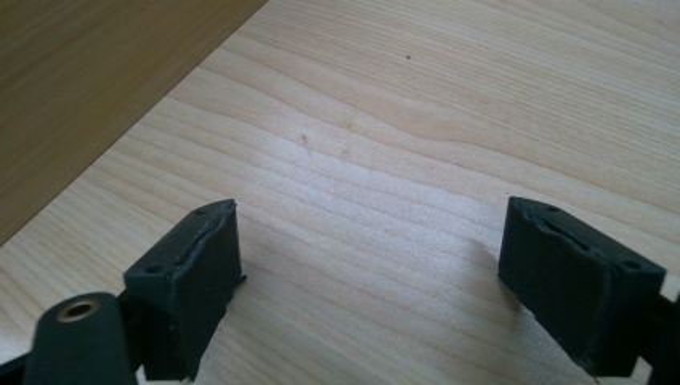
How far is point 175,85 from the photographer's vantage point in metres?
0.140

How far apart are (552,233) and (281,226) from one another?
7.3 cm

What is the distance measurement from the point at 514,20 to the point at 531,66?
3.1 centimetres

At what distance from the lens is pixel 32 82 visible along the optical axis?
3.75 inches

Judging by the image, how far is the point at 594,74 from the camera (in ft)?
0.468

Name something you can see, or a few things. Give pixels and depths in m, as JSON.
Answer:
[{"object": "box wall", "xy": [97, 97], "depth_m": 0.113}]

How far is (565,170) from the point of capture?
0.120m

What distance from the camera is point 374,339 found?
0.307 feet

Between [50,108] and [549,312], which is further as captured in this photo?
[50,108]

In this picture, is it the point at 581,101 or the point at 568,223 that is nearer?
the point at 568,223

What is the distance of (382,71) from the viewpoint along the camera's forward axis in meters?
0.144

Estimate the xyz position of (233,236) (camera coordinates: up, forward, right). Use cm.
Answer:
(-1.0, 8.3, -2.5)

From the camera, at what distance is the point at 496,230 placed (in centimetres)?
10.9

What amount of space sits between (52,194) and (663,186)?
20.3 cm

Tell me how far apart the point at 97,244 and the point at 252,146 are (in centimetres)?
5.7

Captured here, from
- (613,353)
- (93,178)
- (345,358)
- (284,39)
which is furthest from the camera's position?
(284,39)

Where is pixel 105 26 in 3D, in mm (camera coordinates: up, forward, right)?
(51, 106, -72)

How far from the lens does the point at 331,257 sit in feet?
0.343
